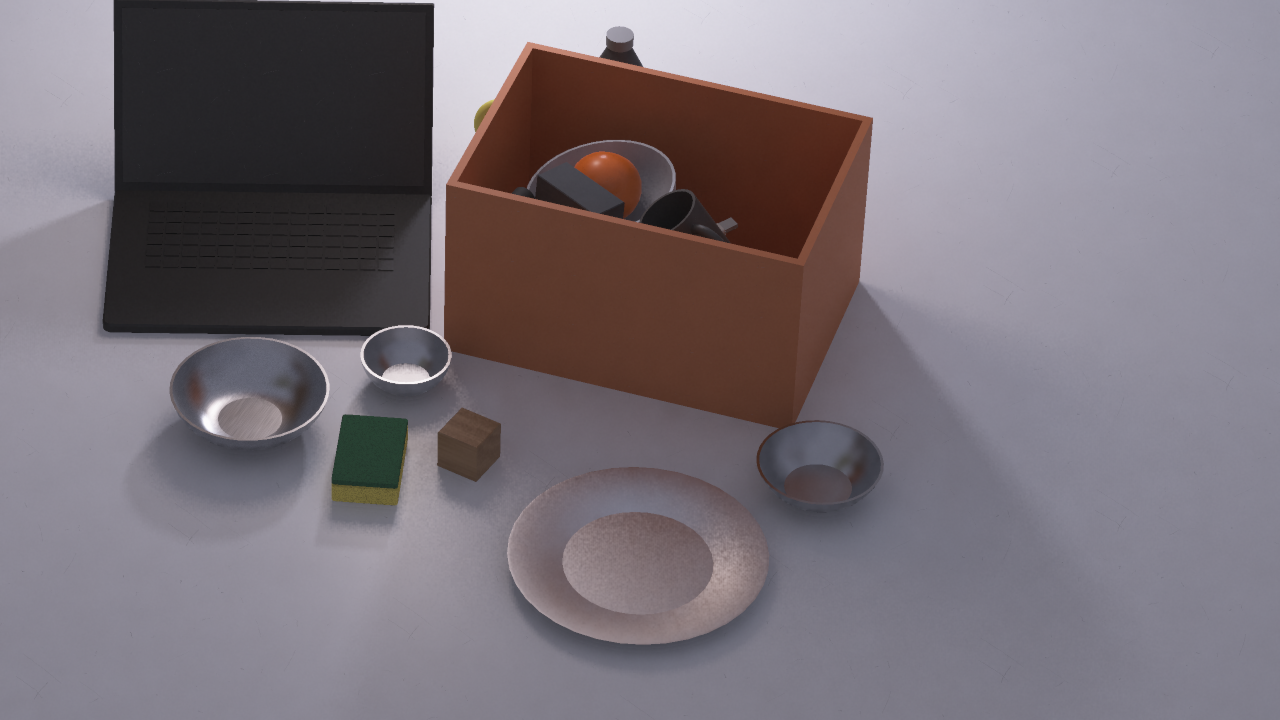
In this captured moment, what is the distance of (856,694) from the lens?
4803 mm

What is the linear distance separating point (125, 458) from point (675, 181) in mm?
638

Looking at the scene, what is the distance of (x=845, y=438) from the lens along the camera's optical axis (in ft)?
16.568

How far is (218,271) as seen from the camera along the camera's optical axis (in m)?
5.242

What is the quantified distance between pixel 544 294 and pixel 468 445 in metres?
0.195

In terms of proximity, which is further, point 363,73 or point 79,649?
point 363,73

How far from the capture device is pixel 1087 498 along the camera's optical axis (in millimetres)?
5034

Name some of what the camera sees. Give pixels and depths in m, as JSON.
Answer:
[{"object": "laptop", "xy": [271, 167], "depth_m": 5.340}]

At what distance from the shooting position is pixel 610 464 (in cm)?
504.7

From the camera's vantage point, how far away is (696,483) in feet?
16.428

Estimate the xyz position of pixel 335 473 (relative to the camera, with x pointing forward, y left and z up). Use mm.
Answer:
(4977, 307, -114)

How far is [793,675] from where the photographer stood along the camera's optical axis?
4820 mm

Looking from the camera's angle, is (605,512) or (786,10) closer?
(605,512)

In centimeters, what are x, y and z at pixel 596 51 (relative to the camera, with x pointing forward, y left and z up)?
(558.4, 4.9, 34.9)

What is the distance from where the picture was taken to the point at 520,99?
205.35 inches

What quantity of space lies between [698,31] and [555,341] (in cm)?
63.1

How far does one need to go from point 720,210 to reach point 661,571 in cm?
51.6

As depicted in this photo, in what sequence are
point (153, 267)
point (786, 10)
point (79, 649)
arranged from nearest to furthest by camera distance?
point (79, 649), point (153, 267), point (786, 10)
